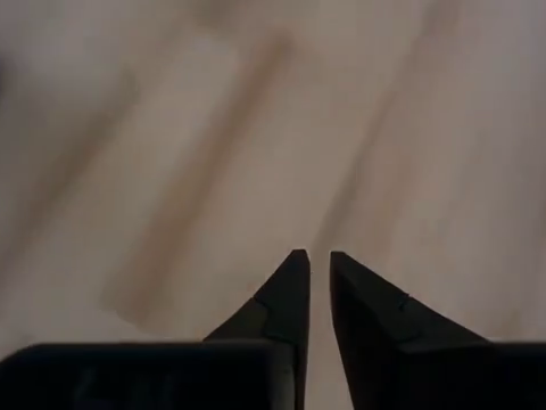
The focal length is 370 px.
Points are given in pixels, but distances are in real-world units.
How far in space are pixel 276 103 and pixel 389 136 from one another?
7.7 cm

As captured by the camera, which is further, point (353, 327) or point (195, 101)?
point (195, 101)

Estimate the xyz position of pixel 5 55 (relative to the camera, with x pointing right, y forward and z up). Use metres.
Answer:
(-0.161, 0.226, 0.090)

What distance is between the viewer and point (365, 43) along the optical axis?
0.255m

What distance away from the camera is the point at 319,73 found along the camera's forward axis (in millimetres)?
245

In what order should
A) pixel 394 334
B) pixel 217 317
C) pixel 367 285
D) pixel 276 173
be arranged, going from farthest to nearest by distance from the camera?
pixel 276 173 > pixel 217 317 > pixel 367 285 > pixel 394 334

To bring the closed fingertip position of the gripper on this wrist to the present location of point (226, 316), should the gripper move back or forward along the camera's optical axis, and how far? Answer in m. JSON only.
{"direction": "forward", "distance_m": 0.095}

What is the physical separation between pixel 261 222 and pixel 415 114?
12.9 cm

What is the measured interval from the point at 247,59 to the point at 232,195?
0.092 meters

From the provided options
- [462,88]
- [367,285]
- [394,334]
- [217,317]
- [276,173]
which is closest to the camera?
[394,334]

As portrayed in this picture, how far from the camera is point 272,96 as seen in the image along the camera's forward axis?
238 millimetres

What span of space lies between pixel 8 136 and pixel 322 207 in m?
0.187

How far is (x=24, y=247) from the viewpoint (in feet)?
0.662

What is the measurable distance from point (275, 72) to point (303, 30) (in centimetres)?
3.9

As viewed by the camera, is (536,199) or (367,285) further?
(536,199)

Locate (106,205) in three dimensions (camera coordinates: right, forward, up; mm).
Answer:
(-94, 211, 0)

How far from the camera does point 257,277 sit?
211 mm

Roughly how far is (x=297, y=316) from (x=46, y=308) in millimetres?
182

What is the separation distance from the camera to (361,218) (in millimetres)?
225

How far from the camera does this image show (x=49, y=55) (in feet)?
0.751

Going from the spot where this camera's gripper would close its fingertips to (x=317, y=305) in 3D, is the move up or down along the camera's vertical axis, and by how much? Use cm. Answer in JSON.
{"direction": "down", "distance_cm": 3.8}

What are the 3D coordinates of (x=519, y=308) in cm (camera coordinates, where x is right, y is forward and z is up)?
(15.4, 22.2, -6.4)

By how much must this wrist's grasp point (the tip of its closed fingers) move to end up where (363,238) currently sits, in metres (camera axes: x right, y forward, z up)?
(0.041, 0.113, 0.000)

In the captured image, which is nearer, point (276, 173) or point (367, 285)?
point (367, 285)

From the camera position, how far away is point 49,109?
221 millimetres

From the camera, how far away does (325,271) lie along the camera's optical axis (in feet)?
0.707

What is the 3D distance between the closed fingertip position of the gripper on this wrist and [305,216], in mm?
114
